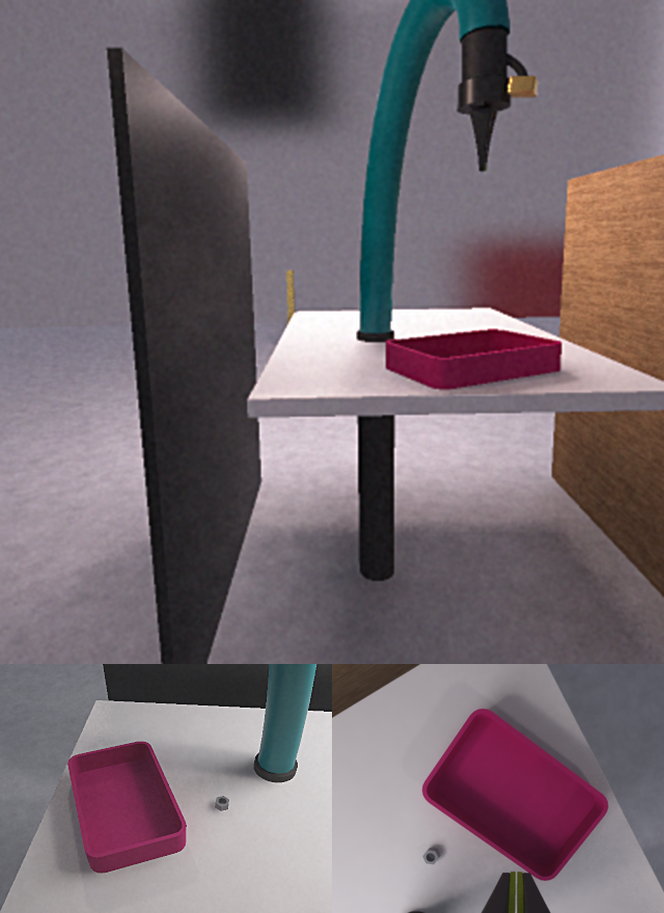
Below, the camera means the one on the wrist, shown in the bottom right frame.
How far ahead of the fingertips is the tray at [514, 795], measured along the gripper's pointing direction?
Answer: 0.333 metres
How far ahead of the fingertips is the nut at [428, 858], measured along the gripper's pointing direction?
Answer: 0.327 metres
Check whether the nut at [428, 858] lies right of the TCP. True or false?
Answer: False
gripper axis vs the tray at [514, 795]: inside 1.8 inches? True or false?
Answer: True
